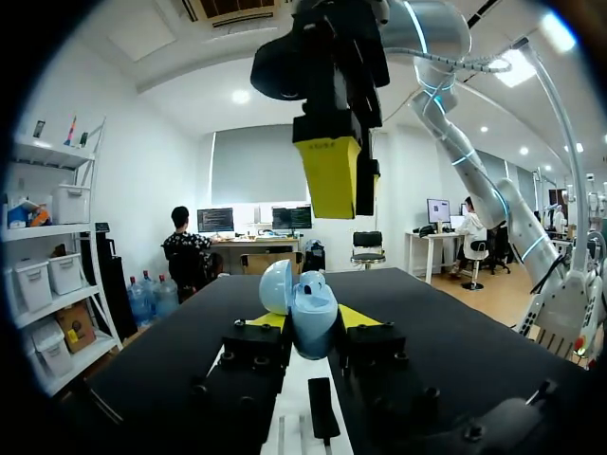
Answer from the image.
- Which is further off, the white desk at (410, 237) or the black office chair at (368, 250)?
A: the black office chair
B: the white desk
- B
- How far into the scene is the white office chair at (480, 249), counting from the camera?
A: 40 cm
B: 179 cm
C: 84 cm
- B
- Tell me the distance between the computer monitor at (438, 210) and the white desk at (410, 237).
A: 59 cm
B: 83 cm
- A
